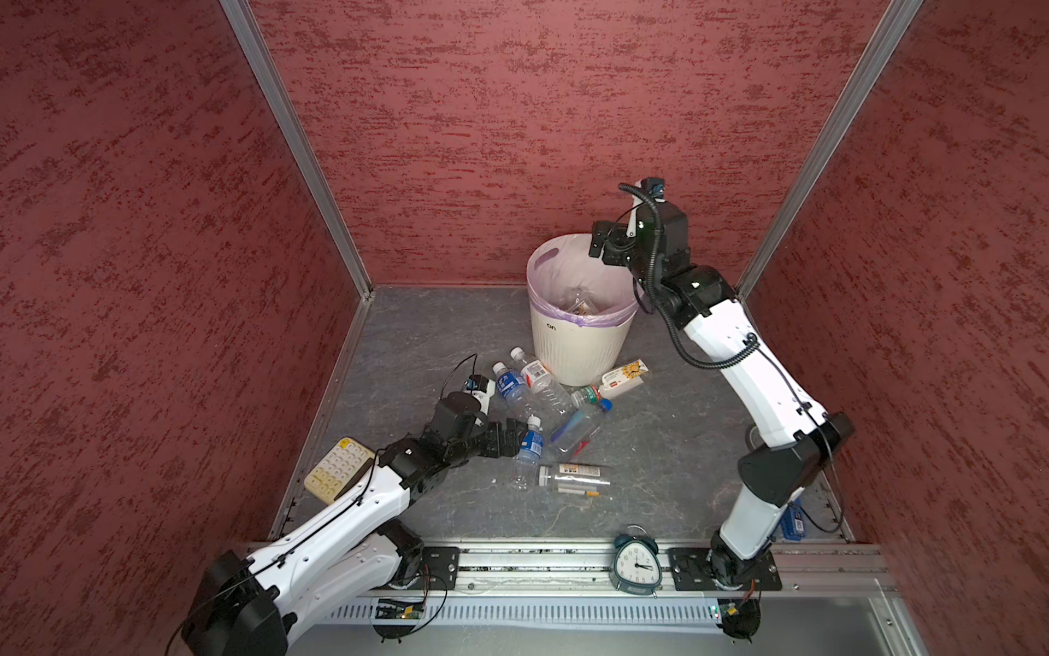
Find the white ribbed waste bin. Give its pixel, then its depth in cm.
(584, 356), 90.2 cm
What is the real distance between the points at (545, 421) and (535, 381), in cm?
9.9
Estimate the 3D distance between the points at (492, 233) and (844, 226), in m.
0.84
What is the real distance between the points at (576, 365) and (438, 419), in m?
0.41
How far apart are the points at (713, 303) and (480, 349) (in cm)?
71.0
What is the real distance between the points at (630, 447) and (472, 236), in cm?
69.8
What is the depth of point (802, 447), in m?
0.43
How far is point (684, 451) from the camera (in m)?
0.91
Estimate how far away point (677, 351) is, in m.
0.50
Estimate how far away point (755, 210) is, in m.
1.05
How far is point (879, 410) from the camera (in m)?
0.78
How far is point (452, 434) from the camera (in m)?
0.62
